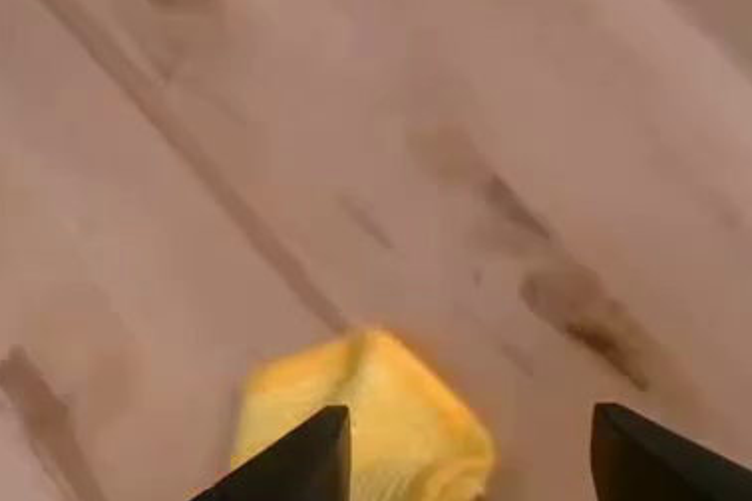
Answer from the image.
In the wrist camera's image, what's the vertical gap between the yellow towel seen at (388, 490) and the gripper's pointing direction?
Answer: About 0.024 metres down.
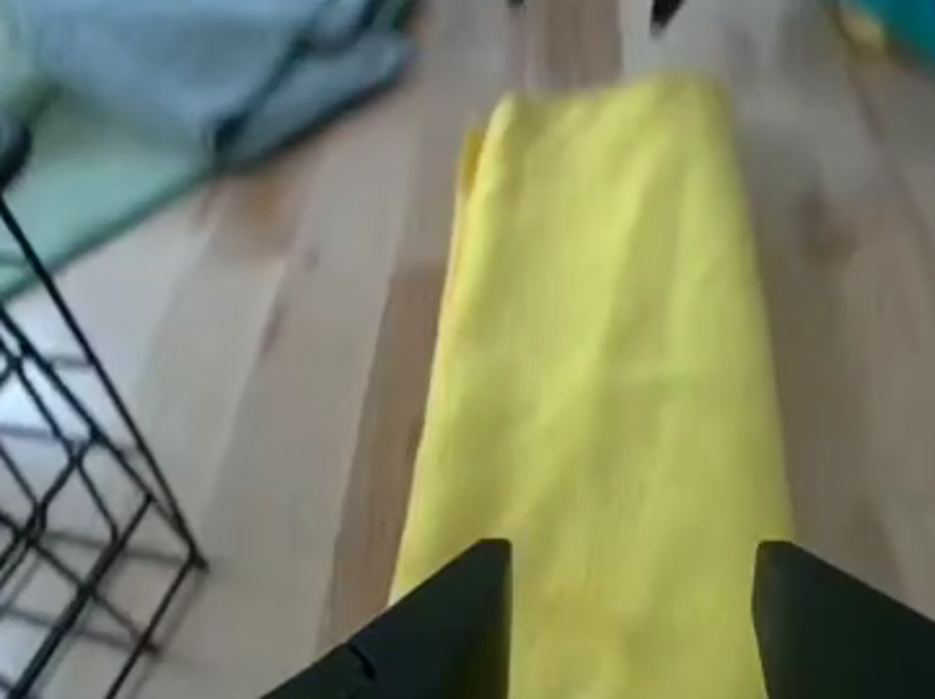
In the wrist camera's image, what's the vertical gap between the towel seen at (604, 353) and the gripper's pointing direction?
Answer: About 0.002 metres up.
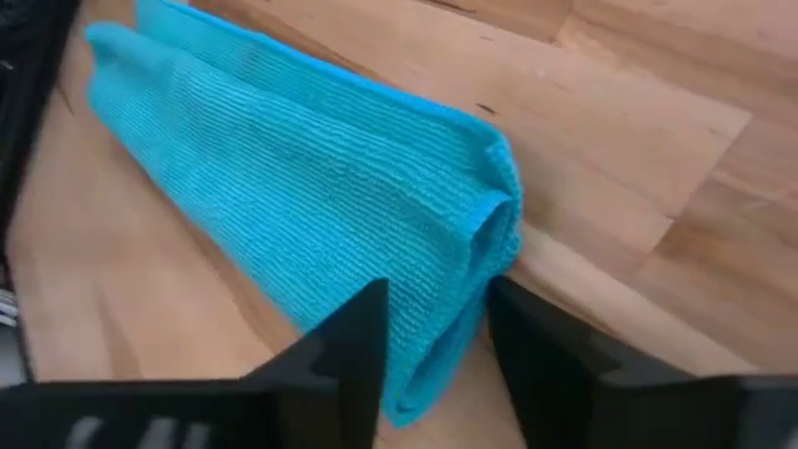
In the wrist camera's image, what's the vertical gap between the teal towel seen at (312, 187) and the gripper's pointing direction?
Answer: About 0.023 metres up.
